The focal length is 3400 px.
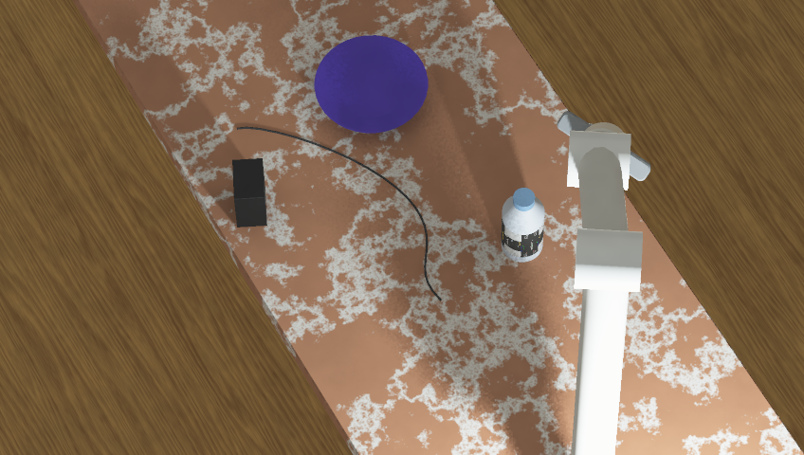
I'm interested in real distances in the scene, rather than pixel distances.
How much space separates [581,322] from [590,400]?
0.13m

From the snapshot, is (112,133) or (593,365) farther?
(112,133)

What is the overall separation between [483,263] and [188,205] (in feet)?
3.65

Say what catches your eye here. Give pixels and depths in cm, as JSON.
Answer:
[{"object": "box", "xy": [249, 192], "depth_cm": 471.3}, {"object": "bottle", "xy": [522, 226], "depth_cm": 466.5}]

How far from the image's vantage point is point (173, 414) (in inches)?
219.17

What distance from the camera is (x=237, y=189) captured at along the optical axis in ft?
15.47

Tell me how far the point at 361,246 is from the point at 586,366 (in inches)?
25.80

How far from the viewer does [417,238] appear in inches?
187.82

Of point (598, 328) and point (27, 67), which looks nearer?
point (598, 328)

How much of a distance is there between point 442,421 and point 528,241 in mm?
280

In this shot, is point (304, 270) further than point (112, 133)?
No

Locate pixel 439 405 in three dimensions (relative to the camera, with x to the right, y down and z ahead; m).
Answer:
(0.051, 0.243, 4.648)

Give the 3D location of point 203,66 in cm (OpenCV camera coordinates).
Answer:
(-28.7, -23.2, 490.7)

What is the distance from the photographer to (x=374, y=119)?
4.85m

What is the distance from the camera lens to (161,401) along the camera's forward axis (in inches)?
219.63

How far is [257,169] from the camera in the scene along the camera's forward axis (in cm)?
473.0

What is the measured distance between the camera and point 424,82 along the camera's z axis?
4.87m

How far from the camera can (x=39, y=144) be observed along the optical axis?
5.81 metres
